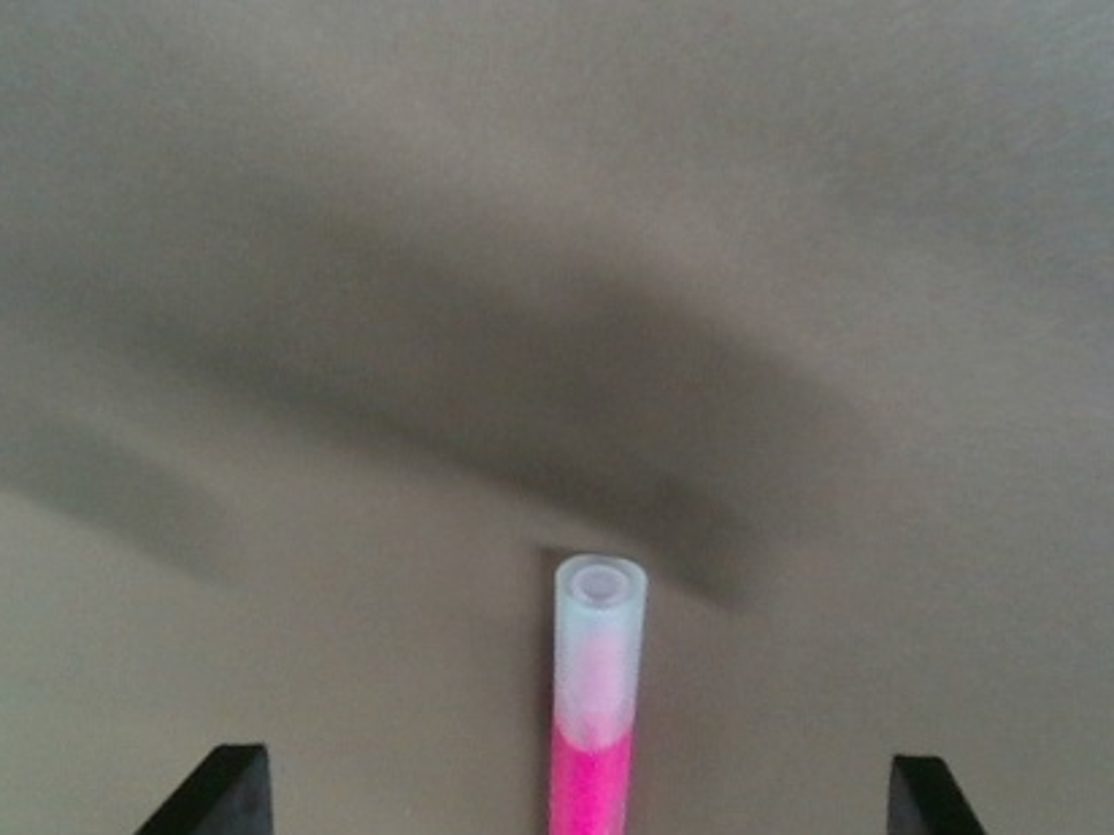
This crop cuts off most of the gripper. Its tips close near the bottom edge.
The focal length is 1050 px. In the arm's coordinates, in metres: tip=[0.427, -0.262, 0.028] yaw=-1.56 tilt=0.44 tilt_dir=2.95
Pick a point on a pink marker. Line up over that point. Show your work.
Pink marker: at (598, 593)
Going straight down, the gripper lands at: (600, 693)
Error right in the image ~ 0.000 m
Error up in the image ~ 0.020 m
Image right, in the arm's axes = (cos(yaw), sin(yaw)) = (cos(-1.56), sin(-1.56)) = (0.011, -1.000)
Image up, in the arm's axes = (-sin(yaw), cos(yaw)) = (1.000, 0.011)
Move = error right * image right + error up * image up = 0.000 * (0.011, -1.000) + 0.020 * (1.000, 0.011) = (0.020, 0.000) m
New position = tip + move = (0.427, -0.262) + (0.020, 0.000) = (0.447, -0.262) m
Distance to move = sqrt(0.020**2 + 0.000**2) = 0.02000 m
Lined up before moving (within 0.02 m)? 0.02000 >= 0.02, so no
